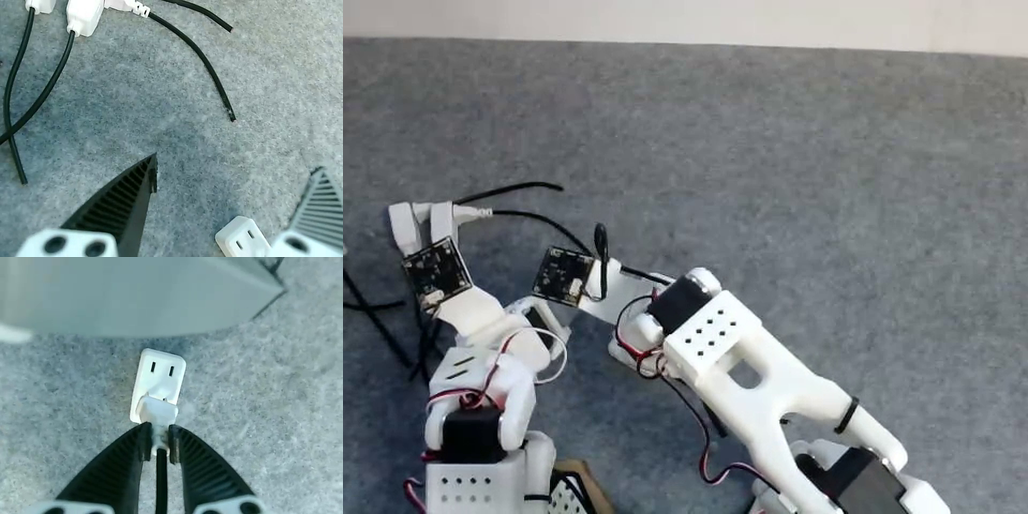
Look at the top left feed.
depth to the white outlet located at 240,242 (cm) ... 14.6
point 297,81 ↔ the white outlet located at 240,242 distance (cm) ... 13.1
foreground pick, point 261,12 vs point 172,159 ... point 172,159
